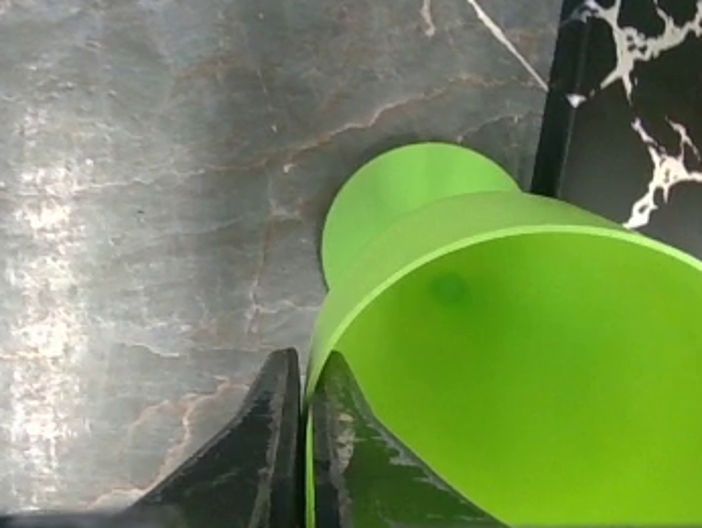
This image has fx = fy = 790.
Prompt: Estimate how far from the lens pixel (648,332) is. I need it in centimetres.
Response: 15.7 centimetres.

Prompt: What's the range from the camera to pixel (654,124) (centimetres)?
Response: 28.3 centimetres.

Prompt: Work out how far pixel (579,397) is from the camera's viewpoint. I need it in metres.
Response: 0.174 metres.

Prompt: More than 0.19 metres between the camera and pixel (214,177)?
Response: Yes.

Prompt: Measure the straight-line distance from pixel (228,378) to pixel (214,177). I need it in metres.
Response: 0.073 metres.

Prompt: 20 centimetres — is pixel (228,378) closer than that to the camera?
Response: No.

